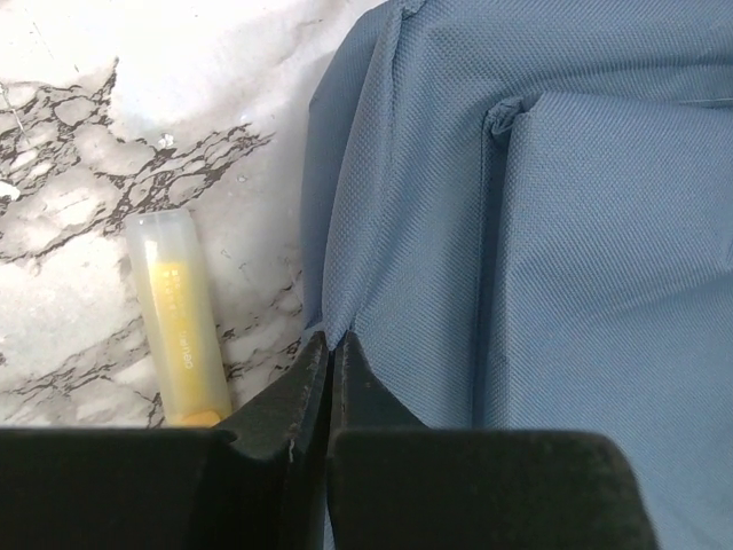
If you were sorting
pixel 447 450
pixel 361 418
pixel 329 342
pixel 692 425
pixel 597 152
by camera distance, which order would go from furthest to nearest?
pixel 692 425 → pixel 597 152 → pixel 329 342 → pixel 361 418 → pixel 447 450

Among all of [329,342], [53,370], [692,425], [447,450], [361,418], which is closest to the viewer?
[447,450]

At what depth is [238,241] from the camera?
19.1 centimetres

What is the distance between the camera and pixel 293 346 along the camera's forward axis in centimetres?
20.3

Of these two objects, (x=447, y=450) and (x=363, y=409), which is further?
(x=363, y=409)

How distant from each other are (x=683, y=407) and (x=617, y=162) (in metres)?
0.104

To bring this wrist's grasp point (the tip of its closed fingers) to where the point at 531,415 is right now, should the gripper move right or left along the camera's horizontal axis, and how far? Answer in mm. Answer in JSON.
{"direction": "right", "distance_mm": 65}

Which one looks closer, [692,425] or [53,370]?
[53,370]

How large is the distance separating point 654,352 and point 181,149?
7.42 inches

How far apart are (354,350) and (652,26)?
138 mm

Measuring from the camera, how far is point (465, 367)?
16.4 centimetres

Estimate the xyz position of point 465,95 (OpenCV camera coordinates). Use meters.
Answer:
(0.030, -0.054, 0.151)

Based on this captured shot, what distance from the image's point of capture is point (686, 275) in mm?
166

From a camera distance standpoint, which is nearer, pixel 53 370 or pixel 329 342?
pixel 329 342

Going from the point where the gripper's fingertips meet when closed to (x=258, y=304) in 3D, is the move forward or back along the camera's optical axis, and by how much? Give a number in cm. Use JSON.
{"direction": "forward", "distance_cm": 4.7}

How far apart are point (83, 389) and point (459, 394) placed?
0.443 feet

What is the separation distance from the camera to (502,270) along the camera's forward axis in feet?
0.505

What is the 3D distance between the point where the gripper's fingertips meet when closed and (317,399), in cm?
5.2

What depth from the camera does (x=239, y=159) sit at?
0.188 meters

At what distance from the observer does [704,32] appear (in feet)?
0.533

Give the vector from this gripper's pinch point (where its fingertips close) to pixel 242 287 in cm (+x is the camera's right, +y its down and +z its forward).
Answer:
(-3.9, -1.6, 4.4)

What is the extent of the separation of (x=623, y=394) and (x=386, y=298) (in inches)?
3.91

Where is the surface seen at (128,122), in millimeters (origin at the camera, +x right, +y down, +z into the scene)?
(-85, -54, 174)

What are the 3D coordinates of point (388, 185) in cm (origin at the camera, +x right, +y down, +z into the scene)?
(0.6, -2.5, 14.0)

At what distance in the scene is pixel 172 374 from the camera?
0.175 m

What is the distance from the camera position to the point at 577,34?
151mm

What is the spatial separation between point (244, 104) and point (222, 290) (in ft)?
0.233
